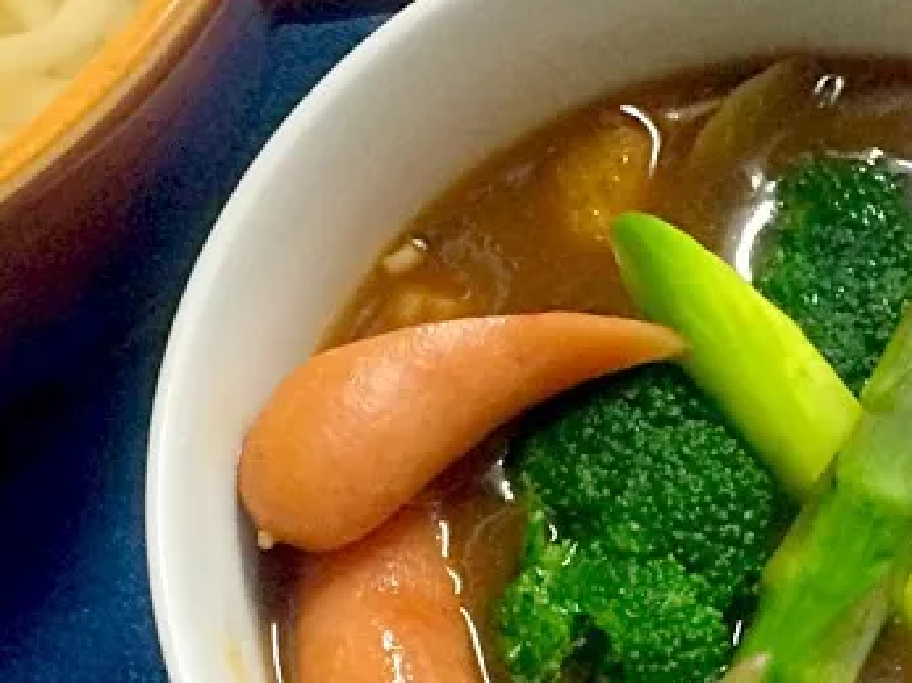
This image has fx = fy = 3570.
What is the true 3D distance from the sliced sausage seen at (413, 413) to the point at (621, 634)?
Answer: 30 millimetres.
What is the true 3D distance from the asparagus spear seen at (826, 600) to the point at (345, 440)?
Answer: 49 millimetres.
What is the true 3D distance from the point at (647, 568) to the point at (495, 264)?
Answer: 37 millimetres.
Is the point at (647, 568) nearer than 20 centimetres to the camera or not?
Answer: No.
